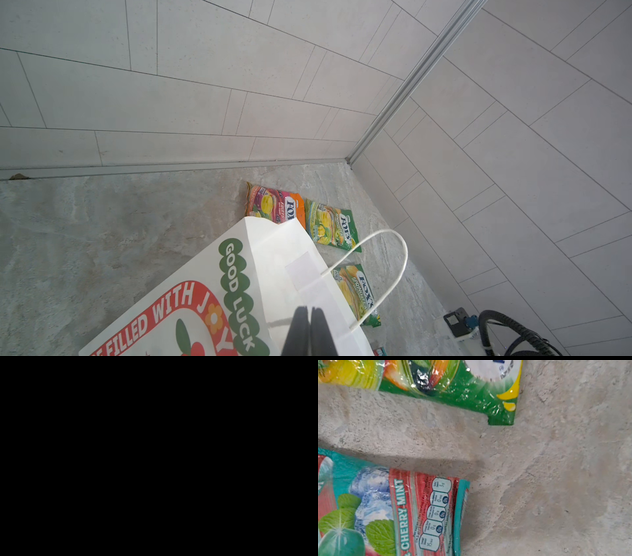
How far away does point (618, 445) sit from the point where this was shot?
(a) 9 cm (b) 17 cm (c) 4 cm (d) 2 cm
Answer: (b)
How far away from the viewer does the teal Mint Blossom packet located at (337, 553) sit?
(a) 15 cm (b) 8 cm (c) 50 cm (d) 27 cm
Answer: (a)
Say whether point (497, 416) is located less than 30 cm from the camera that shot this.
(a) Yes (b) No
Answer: (a)
